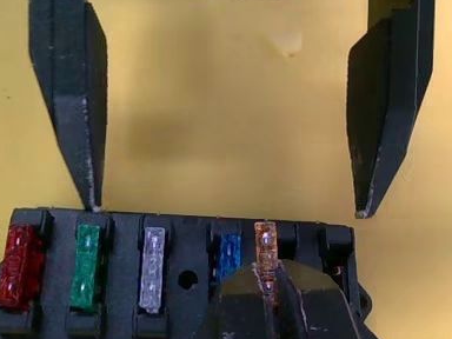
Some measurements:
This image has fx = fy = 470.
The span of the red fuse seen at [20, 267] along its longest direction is 2.1 centimetres.
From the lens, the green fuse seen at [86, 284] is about 11.6 centimetres away.
